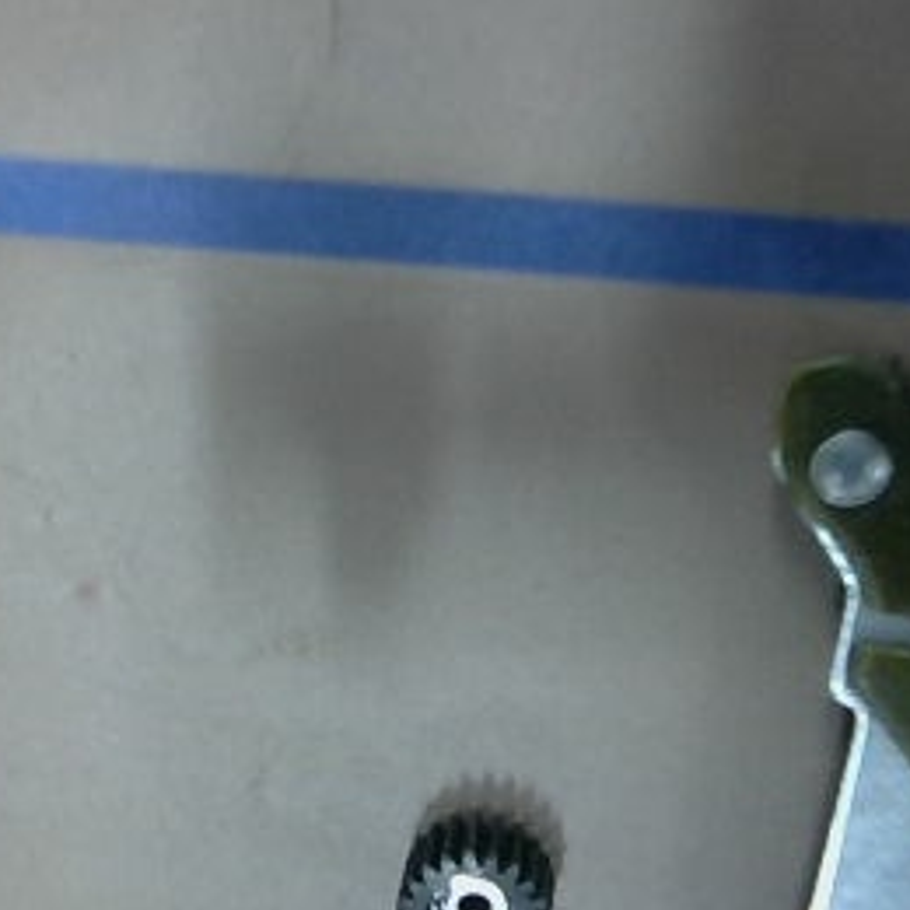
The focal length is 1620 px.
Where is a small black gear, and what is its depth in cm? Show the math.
Position in the image: (481, 880)
Edge pixels: (400, 901), (551, 901)
Span in pixels = 551 - 400 = 151 px
Actual span ≈ 2.1 cm
Depth = focal length · actual span / span in pixels = 1620 · 2.1 / 151 = 22.5 cm
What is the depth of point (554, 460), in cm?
21.3
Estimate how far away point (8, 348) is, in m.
0.216
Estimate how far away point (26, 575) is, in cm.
22.5
